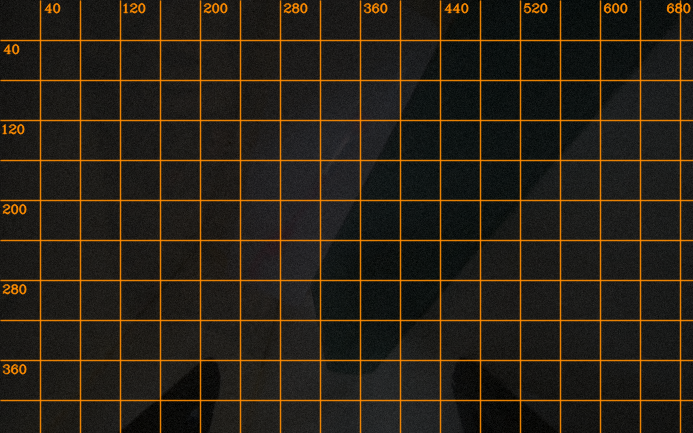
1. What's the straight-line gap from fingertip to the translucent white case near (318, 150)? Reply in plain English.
It's 10.2 cm.
